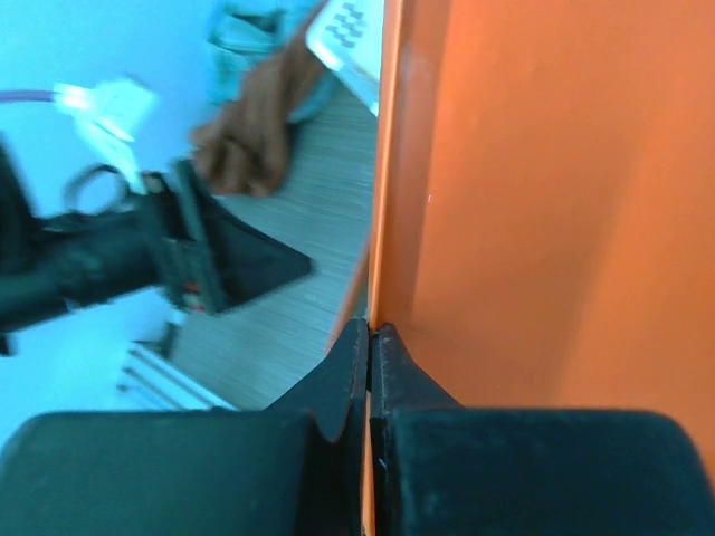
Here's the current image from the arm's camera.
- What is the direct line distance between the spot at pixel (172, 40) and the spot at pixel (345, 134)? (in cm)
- about 29.2cm
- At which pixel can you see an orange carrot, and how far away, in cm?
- No orange carrot in view, so I can't say.
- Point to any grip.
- (341, 374)
